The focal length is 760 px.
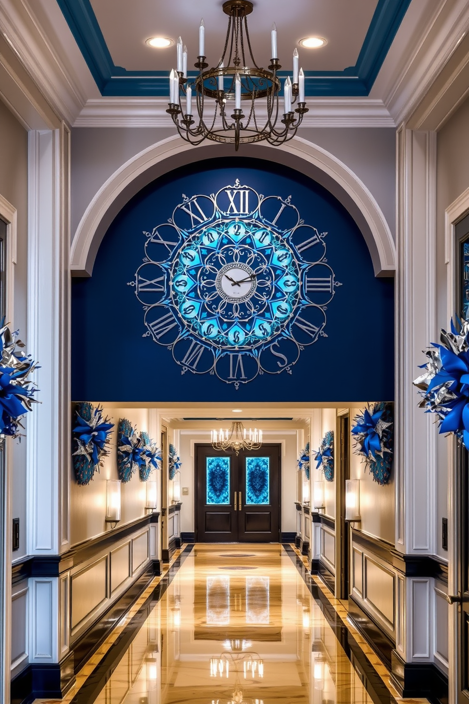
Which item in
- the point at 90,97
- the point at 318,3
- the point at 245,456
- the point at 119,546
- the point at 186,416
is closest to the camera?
the point at 318,3

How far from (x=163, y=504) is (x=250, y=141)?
355 inches

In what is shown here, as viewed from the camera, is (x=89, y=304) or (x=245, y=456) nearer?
(x=89, y=304)

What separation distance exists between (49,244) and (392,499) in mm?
2988

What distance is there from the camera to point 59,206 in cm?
493

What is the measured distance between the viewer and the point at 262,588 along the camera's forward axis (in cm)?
971

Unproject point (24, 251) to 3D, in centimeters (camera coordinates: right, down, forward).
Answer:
(-132, -63, 477)

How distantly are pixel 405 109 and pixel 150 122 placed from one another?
1.70 metres

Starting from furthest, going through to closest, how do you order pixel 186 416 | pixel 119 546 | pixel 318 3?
pixel 186 416, pixel 119 546, pixel 318 3

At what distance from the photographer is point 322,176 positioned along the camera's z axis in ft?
17.0

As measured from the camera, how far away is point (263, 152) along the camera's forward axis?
17.1 ft

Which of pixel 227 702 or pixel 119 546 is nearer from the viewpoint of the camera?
pixel 227 702

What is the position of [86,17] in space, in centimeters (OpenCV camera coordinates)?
(-81, -182, 413)

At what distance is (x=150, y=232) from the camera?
17.5ft

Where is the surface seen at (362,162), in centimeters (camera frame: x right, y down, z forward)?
(88, -130, 519)

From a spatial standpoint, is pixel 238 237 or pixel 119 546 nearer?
pixel 238 237

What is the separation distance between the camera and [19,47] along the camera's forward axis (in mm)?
3900

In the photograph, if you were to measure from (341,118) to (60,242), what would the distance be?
2067 mm

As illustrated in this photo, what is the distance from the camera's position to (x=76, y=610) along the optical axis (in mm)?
5555

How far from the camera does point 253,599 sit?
8.82 m

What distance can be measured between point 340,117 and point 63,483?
3.07 meters

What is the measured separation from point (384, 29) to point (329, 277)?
1665 mm

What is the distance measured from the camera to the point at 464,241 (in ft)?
14.2
